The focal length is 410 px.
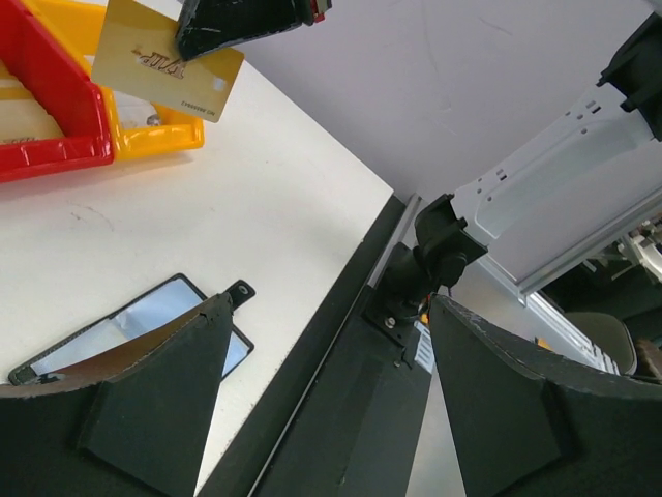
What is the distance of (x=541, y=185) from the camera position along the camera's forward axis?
425 millimetres

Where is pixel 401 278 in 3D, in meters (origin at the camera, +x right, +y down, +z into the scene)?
(0.092, 0.030, 0.545)

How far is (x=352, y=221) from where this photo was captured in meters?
0.633

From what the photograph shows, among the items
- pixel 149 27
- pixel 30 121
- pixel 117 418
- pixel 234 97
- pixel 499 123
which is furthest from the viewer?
pixel 499 123

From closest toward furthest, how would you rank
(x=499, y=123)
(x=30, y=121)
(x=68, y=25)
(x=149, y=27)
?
(x=149, y=27)
(x=30, y=121)
(x=68, y=25)
(x=499, y=123)

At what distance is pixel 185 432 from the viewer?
10.2 centimetres

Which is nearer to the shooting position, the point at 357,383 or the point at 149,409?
the point at 149,409

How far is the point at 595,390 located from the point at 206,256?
0.403 meters

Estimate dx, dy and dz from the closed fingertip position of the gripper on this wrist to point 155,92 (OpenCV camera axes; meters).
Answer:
(-0.116, -0.125, 0.118)

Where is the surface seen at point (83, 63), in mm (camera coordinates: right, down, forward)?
(-233, -179, 375)

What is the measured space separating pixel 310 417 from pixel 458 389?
293 millimetres

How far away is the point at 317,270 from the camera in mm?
514

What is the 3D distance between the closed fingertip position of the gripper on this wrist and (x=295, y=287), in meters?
0.327

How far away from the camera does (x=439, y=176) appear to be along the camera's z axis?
79.4 centimetres

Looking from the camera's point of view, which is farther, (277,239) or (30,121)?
(277,239)

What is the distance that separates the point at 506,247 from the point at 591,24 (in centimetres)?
39.3

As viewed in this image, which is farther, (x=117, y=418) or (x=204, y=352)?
(x=204, y=352)

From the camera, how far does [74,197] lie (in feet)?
1.234

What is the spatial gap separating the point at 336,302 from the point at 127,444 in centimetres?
43.2

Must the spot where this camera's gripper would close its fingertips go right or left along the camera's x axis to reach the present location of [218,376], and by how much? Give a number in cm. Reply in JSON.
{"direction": "left", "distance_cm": 3.5}

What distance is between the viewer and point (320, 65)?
0.762 m

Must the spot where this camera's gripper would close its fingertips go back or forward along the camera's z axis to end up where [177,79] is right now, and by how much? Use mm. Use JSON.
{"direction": "forward", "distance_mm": 118}

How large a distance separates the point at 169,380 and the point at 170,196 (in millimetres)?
392

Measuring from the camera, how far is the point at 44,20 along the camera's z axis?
0.384 meters

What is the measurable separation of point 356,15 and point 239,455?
2.294 ft

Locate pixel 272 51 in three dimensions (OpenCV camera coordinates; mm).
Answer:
(-116, -392, 776)

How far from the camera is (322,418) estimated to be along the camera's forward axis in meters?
0.383
